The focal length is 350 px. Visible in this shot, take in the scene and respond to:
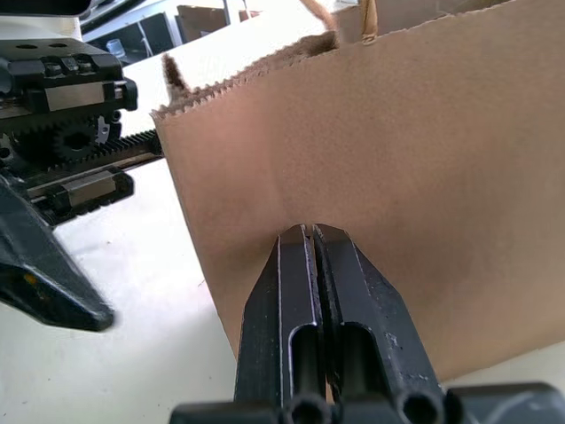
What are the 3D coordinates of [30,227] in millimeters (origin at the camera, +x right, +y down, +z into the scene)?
(-57, 4, 79)

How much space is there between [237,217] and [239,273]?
17mm

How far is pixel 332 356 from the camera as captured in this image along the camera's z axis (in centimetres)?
6.3

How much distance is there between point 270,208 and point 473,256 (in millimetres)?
60

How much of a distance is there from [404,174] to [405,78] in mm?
24

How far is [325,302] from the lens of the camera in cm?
6.8

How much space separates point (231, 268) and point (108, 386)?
0.12 meters

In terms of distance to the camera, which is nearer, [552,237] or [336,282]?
[336,282]

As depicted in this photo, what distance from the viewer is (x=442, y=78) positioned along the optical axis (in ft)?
0.28

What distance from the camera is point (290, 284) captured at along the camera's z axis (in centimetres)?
7.0

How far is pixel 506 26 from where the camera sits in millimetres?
83

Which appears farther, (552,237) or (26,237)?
(552,237)

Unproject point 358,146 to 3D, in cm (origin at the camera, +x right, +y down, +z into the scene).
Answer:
(2.0, -1.7, 9.2)

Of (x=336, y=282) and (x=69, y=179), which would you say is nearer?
(x=336, y=282)

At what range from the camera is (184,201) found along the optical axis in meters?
0.09

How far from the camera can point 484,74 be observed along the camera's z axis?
0.09m

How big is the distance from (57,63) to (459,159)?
0.400 feet

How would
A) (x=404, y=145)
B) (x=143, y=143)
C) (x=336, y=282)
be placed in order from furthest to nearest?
(x=143, y=143)
(x=404, y=145)
(x=336, y=282)

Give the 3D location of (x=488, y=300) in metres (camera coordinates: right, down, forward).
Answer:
(0.063, 0.027, 0.108)

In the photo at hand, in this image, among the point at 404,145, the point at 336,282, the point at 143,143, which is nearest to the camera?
the point at 336,282

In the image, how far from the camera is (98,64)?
11.5 centimetres

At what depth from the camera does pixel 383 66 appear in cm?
8.5

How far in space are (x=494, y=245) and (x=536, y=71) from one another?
4.6 centimetres
